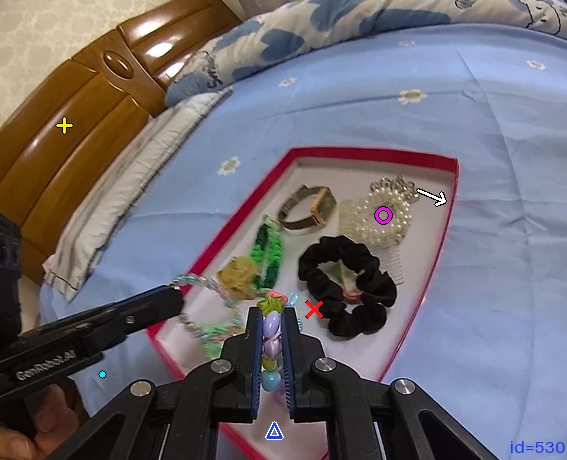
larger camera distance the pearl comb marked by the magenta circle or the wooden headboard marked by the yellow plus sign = wooden headboard
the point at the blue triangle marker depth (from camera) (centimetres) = 15
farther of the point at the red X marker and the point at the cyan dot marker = point at the cyan dot marker
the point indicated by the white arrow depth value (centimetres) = 21
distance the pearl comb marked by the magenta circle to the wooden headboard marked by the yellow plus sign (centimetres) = 107
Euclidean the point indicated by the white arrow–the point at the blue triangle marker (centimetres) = 24
